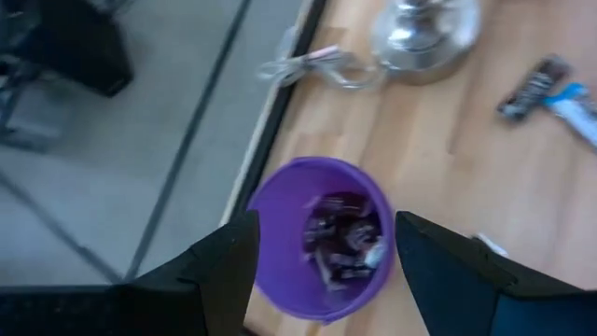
fingers to the purple basket at (279, 202) forward along the gripper's axis = 214 millimeters
left/right shift for the purple basket at (279, 202) = 36 millimeters to the left
